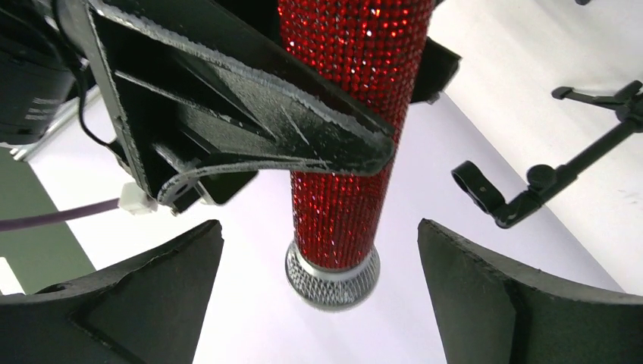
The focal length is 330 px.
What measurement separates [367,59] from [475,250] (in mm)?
67

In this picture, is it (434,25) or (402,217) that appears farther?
(402,217)

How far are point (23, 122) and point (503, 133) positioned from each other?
68.8 centimetres

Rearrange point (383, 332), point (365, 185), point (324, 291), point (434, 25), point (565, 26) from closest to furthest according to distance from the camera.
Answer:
point (365, 185) → point (324, 291) → point (565, 26) → point (434, 25) → point (383, 332)

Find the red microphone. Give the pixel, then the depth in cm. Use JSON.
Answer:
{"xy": [338, 216], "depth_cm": 12.6}

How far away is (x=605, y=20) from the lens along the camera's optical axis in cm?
30.2

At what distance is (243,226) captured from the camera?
74.8 centimetres

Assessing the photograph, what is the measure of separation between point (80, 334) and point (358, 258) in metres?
0.104

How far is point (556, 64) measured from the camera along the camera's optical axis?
1.282 feet

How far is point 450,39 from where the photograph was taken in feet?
1.882

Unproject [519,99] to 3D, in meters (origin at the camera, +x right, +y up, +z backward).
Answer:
(0.303, 0.136, -0.510)

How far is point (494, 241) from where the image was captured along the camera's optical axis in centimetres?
70.0

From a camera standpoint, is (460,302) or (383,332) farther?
(383,332)

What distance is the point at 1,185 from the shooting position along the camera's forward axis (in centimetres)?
90.2

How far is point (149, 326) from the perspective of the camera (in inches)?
3.33

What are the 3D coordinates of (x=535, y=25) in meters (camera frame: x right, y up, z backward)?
(0.245, 0.188, -0.379)

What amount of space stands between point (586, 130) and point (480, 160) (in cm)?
29.0

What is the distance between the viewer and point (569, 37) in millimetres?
349
